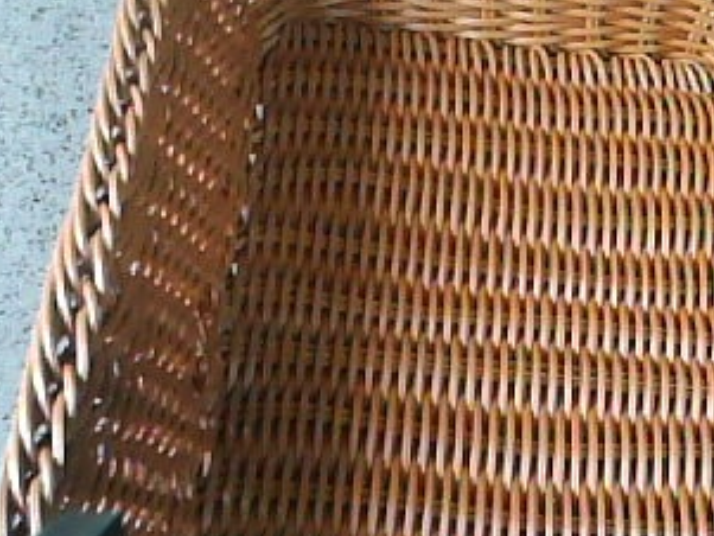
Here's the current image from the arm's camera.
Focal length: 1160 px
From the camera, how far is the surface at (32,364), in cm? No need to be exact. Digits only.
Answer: 30
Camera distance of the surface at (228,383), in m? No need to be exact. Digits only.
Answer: 0.36
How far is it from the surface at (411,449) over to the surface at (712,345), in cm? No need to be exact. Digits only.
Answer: 11
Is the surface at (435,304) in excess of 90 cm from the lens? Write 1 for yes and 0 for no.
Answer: 0
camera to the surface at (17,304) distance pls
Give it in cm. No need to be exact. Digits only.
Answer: 38
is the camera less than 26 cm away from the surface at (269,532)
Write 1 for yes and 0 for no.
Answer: 0
